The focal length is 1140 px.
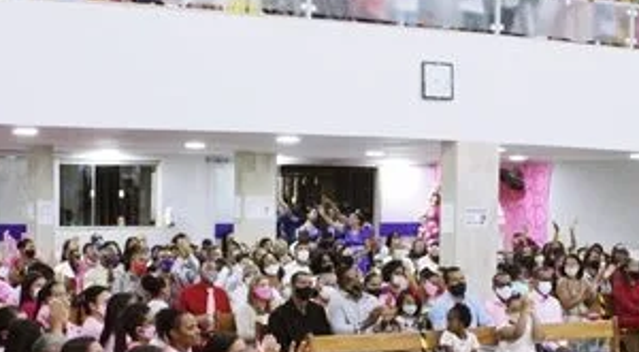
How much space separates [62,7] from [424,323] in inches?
194

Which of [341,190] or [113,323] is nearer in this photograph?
[113,323]

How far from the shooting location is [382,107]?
13.5 metres

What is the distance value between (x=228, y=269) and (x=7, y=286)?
2747 millimetres

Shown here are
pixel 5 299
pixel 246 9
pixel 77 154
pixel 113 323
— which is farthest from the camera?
pixel 77 154

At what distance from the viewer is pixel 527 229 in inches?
921

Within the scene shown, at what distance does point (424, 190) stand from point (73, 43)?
13141 mm

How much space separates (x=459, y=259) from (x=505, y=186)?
10208 mm

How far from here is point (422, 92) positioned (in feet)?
44.9

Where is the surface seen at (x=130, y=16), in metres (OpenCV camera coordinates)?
(-1.97, -1.68, 12.16)

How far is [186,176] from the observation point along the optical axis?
2025 cm

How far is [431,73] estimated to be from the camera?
1372cm

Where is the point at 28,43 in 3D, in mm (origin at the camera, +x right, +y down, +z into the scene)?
(-2906, -1321, 11658)

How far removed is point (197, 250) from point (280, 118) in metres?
3.08

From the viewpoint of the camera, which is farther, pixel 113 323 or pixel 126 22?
pixel 126 22

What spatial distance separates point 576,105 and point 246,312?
571cm

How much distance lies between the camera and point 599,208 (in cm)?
2137

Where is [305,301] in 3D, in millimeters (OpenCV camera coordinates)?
(-118, 1101, 9968)

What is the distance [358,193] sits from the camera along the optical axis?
2410 cm

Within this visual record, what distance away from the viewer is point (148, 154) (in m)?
19.4

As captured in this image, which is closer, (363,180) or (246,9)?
(246,9)

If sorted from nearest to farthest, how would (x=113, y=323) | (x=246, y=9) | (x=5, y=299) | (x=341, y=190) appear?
(x=113, y=323), (x=5, y=299), (x=246, y=9), (x=341, y=190)

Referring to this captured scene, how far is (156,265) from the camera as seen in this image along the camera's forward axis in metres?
13.8
